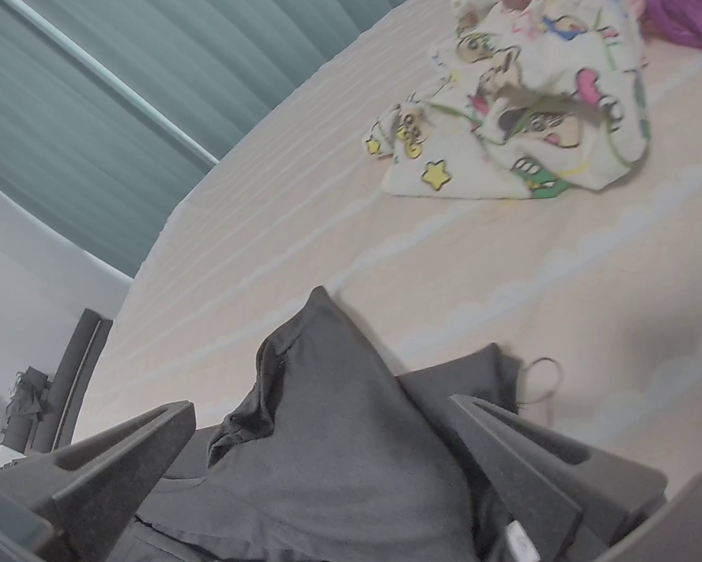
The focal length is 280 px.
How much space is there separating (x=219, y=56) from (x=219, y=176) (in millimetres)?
732

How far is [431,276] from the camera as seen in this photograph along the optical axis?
7.09 inches

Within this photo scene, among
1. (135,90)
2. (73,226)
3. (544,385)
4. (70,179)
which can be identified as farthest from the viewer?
(73,226)

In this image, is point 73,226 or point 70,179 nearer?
point 70,179

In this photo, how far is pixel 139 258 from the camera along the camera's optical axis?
1895mm

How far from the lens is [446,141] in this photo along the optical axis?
19.5cm

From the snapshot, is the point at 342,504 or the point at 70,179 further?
the point at 70,179

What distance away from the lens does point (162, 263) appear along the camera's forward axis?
2.483 ft

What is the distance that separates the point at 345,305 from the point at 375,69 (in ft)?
1.69

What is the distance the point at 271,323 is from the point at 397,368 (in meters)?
0.14

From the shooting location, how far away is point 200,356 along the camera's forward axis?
12.12 inches

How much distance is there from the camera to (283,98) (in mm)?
1217

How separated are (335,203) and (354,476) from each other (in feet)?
0.82

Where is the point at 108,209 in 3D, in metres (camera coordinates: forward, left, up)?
(1.475, 1.721, 0.502)

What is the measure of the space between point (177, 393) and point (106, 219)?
2095mm

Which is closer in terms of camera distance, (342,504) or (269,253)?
(342,504)

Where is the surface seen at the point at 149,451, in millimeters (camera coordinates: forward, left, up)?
(57, 54, -49)

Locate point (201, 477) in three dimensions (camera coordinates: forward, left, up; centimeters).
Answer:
(18.4, 12.0, -16.9)

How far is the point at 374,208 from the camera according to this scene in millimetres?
248

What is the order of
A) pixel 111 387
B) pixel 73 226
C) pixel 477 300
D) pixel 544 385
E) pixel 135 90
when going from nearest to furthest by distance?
1. pixel 544 385
2. pixel 477 300
3. pixel 111 387
4. pixel 135 90
5. pixel 73 226

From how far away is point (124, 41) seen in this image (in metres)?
0.78

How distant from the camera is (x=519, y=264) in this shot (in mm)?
148
